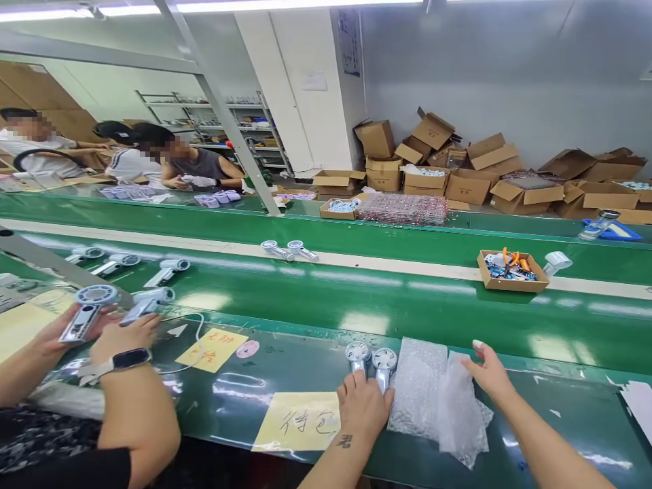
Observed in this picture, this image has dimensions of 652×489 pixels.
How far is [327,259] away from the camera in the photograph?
91.7 cm

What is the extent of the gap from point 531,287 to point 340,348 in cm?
68.6

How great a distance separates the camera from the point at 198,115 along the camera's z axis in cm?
409.4

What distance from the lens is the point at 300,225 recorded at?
1.370m

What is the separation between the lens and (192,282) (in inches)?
39.46

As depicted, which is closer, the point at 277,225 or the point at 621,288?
the point at 621,288

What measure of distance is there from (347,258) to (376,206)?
434mm

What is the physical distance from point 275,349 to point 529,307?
2.651 ft

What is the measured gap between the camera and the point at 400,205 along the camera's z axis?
1.080m

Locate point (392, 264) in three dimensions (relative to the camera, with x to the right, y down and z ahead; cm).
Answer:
(27.5, 10.9, 85.0)

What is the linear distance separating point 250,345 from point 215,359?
0.080 metres

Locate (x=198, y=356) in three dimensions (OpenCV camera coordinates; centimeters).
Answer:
(-30.5, 38.0, 68.6)

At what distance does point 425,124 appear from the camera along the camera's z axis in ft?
9.273

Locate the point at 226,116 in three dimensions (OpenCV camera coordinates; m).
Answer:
(-0.356, -0.655, 0.989)

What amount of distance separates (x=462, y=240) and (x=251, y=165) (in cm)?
117.0

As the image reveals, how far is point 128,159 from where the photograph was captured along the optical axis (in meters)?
2.267

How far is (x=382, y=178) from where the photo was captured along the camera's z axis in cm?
306.8

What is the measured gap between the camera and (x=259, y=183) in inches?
47.50

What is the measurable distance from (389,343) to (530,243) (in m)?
1.116
